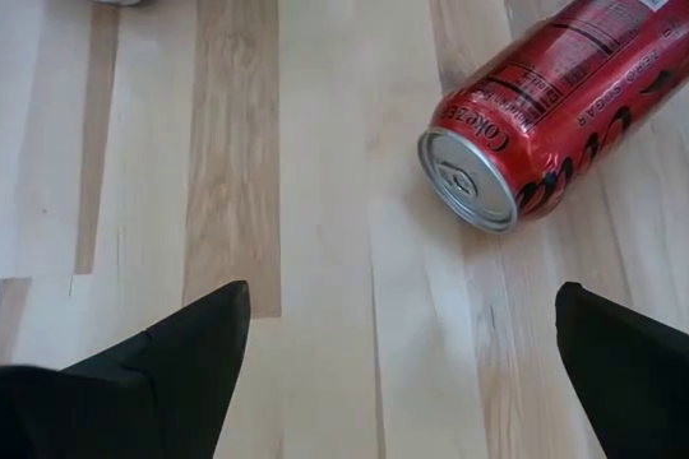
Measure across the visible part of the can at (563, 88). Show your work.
Actual size ~ 5.5 cm
Edges: (519, 41), (616, 144)
Size in pixels = sqrt((616 - 519)**2 + (144 - 41)**2) = 141 px
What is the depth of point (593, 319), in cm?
8.8
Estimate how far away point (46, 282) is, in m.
0.192
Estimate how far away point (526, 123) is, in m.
0.147
